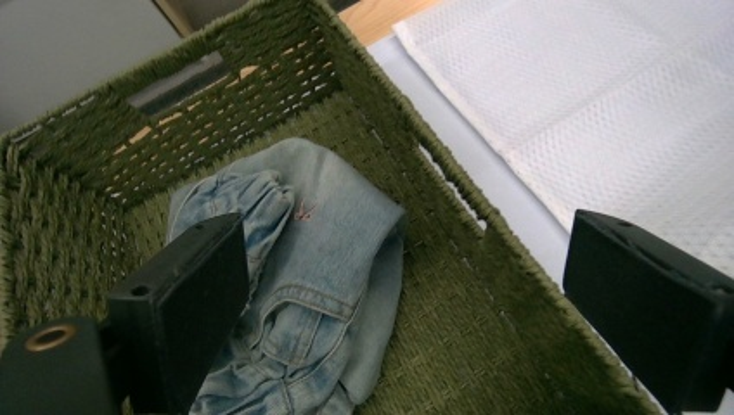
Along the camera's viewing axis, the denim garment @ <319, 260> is 0.227 m out.
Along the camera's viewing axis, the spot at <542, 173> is 0.303 m out.
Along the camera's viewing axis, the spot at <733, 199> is 0.267 m out.
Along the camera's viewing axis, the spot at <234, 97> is 0.325 m out.
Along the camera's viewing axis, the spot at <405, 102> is 0.219 m out.
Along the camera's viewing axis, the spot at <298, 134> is 0.359 m out.
